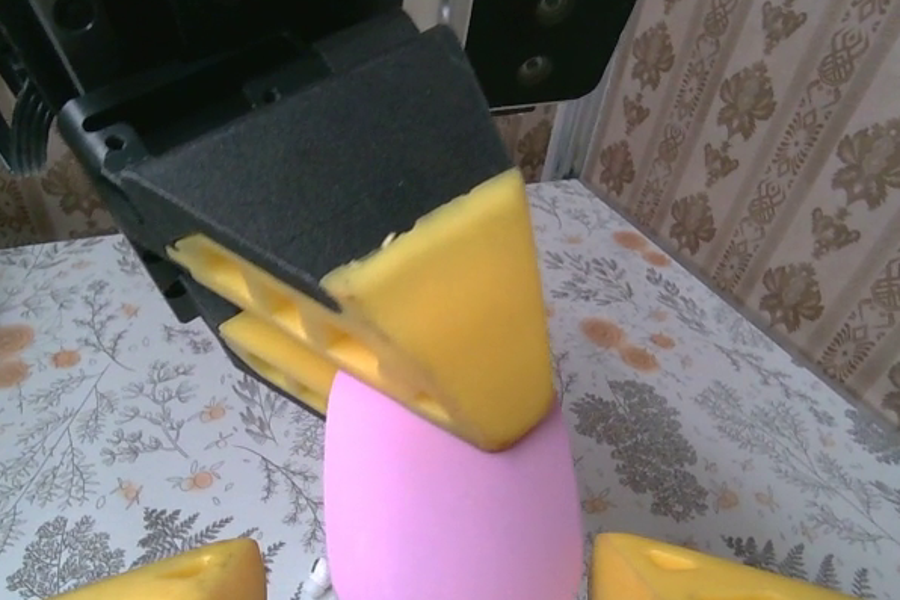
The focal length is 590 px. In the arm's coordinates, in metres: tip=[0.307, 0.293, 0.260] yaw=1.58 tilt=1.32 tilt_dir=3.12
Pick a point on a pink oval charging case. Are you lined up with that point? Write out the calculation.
Pink oval charging case: at (455, 540)
Spot straight below the gripper: (428, 564)
Error right in the picture ~ 0.002 m
Error up in the picture ~ -0.002 m
Picture right, in the arm's axes = (cos(yaw), sin(yaw)) = (cos(1.58), sin(1.58)) = (-0.009, 1.000)
Picture up, in the arm's axes = (-sin(yaw), cos(yaw)) = (-1.000, -0.009)
Move = error right * picture right + error up * picture up = 0.002 * (-0.009, 1.000) + (-0.002) * (-1.000, -0.009) = (0.002, 0.002) m
Target = tip + move = (0.307, 0.293) + (0.002, 0.002) = (0.309, 0.295) m
Distance to move = sqrt(0.002**2 + 0.002**2) = 0.003 m
Lined up (within 0.02 m)? 0.003 < 0.02, so yes
